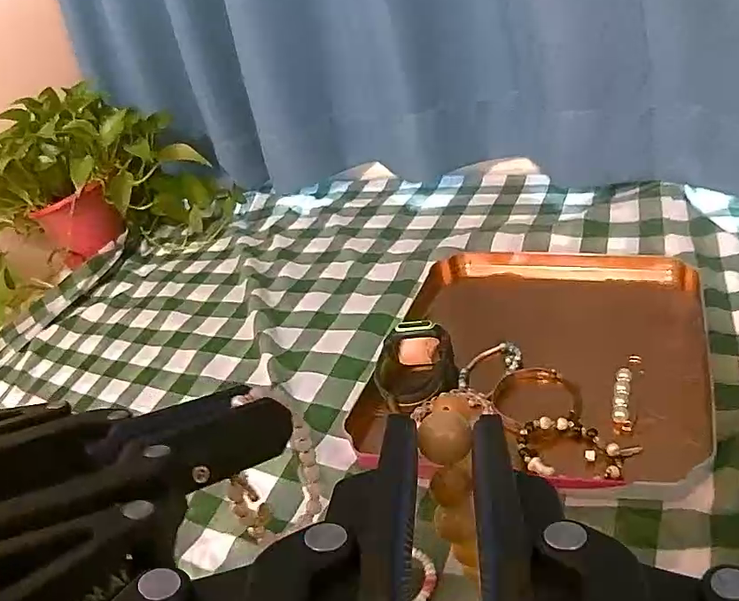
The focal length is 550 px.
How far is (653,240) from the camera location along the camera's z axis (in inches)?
19.02

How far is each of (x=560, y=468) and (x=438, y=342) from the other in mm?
137

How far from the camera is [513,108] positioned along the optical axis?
63.0 cm

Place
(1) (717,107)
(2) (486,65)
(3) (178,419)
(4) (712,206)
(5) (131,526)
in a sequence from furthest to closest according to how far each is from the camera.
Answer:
(2) (486,65), (4) (712,206), (1) (717,107), (3) (178,419), (5) (131,526)

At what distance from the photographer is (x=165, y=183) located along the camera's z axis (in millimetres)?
794

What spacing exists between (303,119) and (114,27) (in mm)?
376

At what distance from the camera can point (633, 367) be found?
0.369 meters

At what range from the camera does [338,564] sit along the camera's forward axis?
0.242 feet

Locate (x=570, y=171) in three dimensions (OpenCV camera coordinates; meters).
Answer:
(0.224, -0.146, 0.572)

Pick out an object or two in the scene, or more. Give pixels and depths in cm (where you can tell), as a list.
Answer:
- potted plant (85, 195)
- wooden bead bracelet (448, 443)
- copper tray (563, 275): 48.3 cm
- black watch (417, 368): 40.3 cm
- pearl clip (623, 399): 33.4 cm
- pale bead string (307, 470)

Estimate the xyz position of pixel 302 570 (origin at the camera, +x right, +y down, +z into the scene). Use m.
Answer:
(-0.011, 0.039, 0.072)

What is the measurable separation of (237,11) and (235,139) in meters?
0.199

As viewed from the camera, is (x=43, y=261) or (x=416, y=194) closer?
(x=416, y=194)

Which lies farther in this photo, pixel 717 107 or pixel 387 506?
pixel 717 107

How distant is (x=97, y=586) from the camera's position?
0.273 feet

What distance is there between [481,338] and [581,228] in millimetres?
189

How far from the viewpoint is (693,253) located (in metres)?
0.446

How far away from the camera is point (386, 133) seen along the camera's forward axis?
0.700 m
